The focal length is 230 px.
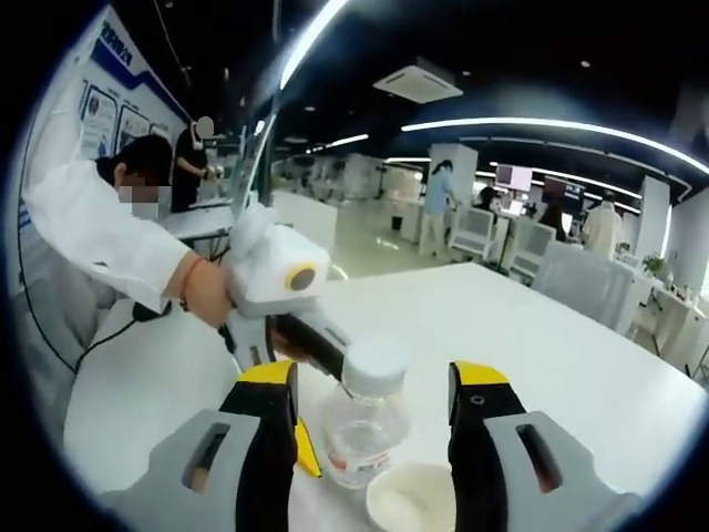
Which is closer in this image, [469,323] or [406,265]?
[469,323]

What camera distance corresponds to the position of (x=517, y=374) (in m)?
0.299

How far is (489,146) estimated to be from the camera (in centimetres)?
473.3

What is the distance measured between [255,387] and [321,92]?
4.398 metres

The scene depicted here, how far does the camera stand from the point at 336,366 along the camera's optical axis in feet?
0.625

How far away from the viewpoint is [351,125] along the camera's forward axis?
4861 millimetres

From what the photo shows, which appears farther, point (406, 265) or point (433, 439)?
point (406, 265)

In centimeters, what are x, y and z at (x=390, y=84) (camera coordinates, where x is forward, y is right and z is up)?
(254.6, 31.9, 237.4)

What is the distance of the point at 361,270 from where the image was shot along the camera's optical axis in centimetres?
280.8

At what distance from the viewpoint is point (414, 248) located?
13.139ft

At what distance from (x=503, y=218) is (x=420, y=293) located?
2.822 metres

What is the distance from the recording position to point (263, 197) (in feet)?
1.938

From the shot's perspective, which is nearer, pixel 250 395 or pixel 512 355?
pixel 250 395

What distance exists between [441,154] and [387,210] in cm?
188.3

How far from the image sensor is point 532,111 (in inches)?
93.93

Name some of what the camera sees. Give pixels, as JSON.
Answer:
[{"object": "small white bowl", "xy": [412, 501]}]

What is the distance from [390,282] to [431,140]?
569.0 centimetres

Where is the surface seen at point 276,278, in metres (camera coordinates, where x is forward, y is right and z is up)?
(0.154, -0.063, -0.014)
